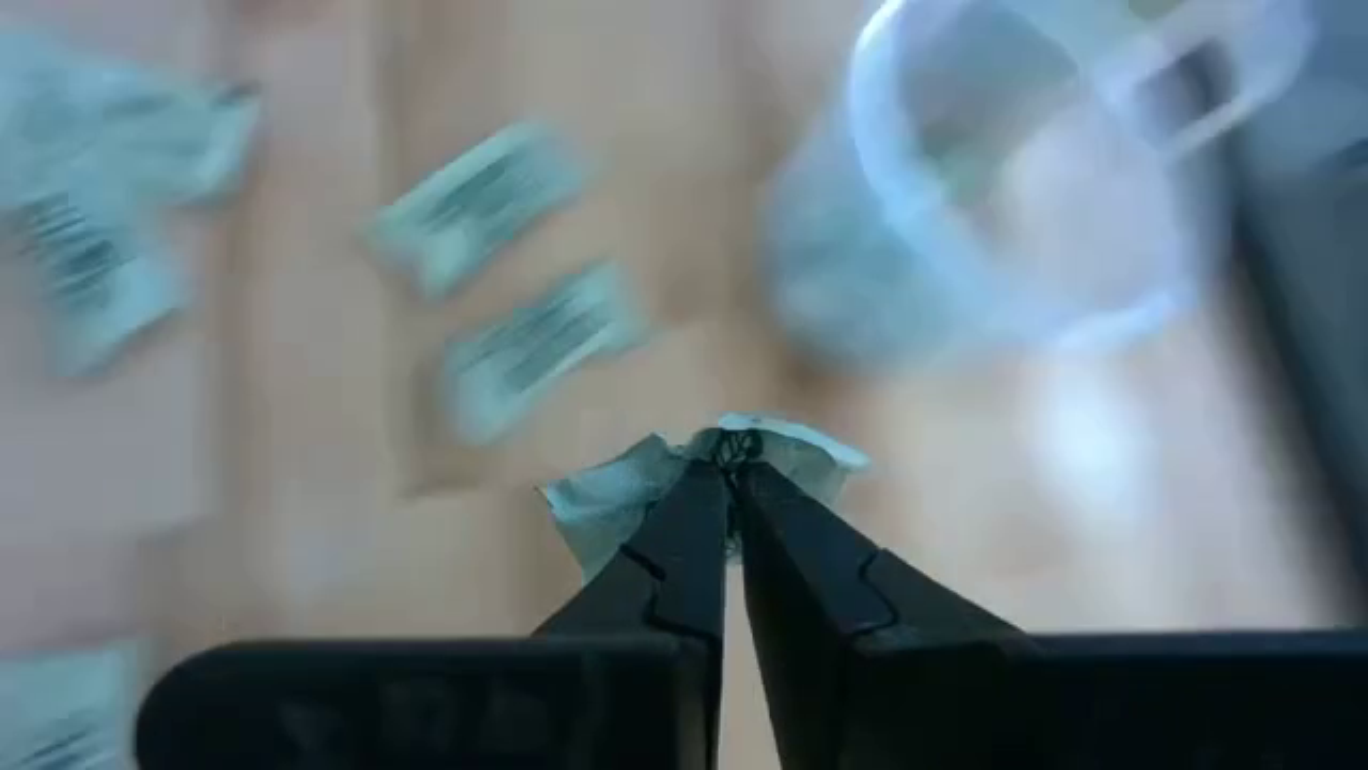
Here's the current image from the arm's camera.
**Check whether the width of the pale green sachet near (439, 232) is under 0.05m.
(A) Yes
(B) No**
(A)

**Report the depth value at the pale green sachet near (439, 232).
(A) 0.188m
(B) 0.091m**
(A)

